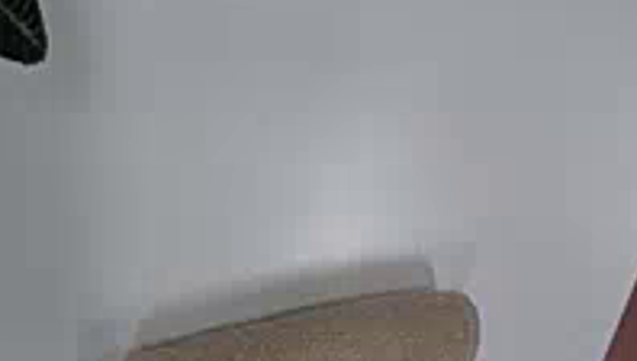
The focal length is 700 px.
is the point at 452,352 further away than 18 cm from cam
yep

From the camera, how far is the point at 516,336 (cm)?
43.6 cm

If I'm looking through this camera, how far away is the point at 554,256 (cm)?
41.8 cm

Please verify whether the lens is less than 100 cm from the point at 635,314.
nope

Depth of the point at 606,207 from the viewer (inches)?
16.7 in

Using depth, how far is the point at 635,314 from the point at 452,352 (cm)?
229.3 cm

